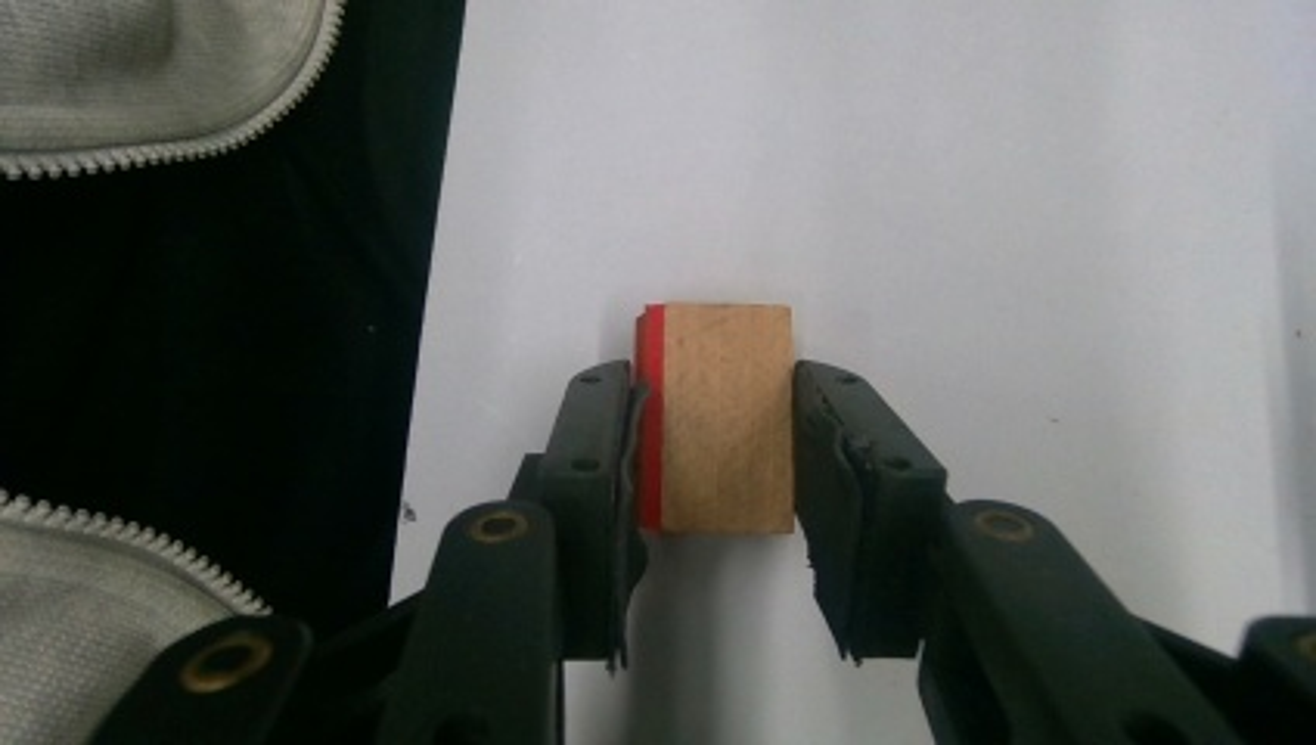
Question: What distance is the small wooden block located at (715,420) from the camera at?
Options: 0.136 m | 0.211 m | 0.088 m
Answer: 0.088 m

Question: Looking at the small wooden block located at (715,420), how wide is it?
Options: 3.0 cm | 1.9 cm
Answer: 1.9 cm

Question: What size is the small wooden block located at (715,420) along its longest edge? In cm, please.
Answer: 3.0 cm

